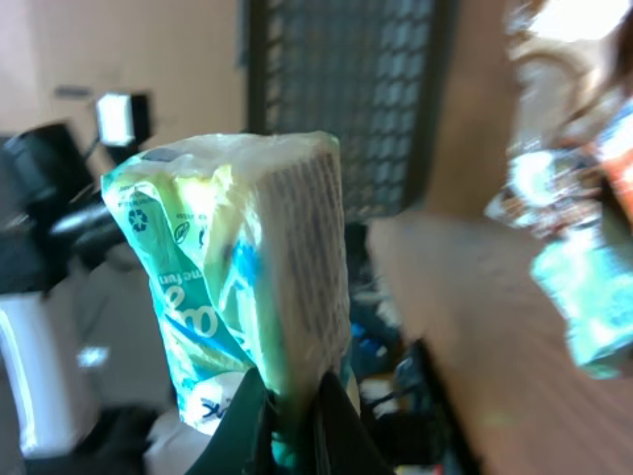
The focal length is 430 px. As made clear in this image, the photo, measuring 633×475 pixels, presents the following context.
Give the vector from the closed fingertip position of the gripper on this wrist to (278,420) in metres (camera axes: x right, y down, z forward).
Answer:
(-0.004, -0.003, -0.022)

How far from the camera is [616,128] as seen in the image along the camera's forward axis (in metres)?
0.260

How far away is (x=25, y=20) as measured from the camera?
6.388ft

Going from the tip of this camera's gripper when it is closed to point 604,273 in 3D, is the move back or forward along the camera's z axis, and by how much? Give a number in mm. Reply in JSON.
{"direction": "forward", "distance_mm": 168}

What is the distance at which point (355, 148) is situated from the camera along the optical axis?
0.592 meters

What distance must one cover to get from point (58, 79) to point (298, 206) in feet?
8.199

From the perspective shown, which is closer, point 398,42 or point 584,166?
point 584,166

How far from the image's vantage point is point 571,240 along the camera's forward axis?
281 mm

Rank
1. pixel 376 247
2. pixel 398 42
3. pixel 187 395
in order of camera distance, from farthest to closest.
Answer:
pixel 376 247 > pixel 398 42 > pixel 187 395

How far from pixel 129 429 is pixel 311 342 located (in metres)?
0.489

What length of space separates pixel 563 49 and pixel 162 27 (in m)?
2.190

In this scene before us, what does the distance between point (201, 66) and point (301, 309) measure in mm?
2335

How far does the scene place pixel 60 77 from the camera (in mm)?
2065

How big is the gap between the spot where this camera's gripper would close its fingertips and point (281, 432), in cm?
2.5

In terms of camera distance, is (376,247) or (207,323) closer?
(207,323)

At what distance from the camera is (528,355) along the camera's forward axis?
386 mm

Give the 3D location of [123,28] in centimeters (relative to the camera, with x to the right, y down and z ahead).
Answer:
(-93.4, -101.0, 202.2)

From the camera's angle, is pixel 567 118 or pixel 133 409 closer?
pixel 567 118

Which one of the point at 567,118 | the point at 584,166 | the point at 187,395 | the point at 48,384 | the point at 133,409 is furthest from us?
the point at 133,409

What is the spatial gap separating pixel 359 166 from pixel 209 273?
554mm

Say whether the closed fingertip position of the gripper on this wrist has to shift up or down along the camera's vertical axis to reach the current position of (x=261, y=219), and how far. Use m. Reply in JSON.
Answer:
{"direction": "up", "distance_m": 0.037}

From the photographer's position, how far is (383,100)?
22.38 inches

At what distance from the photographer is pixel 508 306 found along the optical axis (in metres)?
0.420

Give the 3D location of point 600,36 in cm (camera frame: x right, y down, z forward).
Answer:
(16.1, -11.4, 24.4)

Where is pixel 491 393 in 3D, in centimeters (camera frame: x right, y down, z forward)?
(18.0, 16.1, 44.4)

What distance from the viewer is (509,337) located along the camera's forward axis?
41.5 cm
